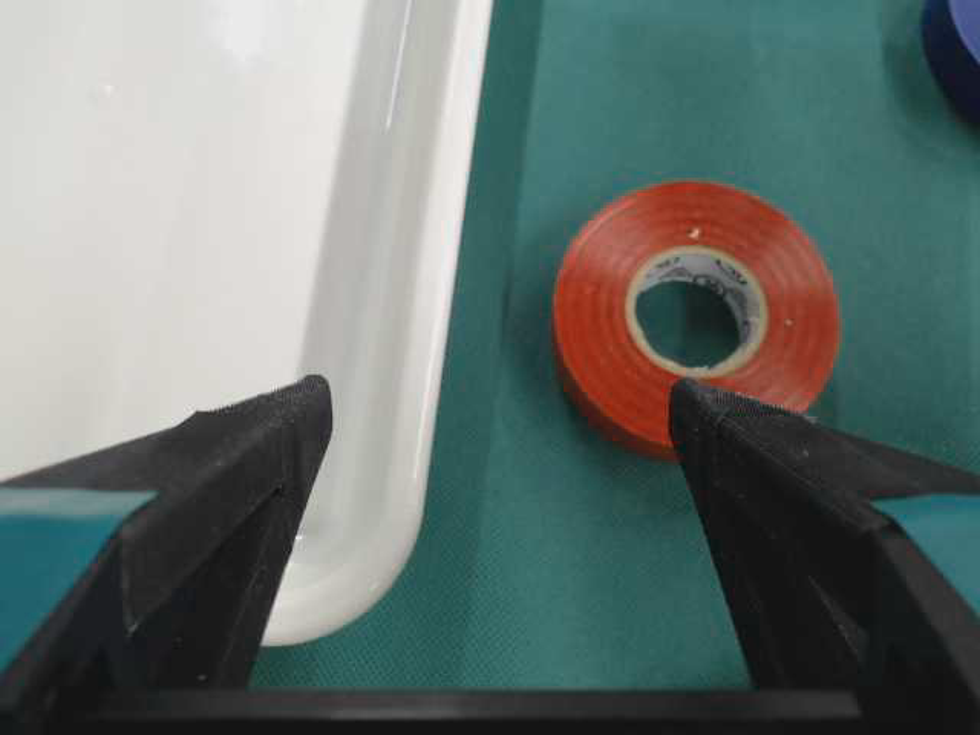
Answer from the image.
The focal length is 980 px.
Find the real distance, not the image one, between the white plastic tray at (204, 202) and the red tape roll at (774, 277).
about 15.8cm

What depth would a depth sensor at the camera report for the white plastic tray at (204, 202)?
about 27.6cm

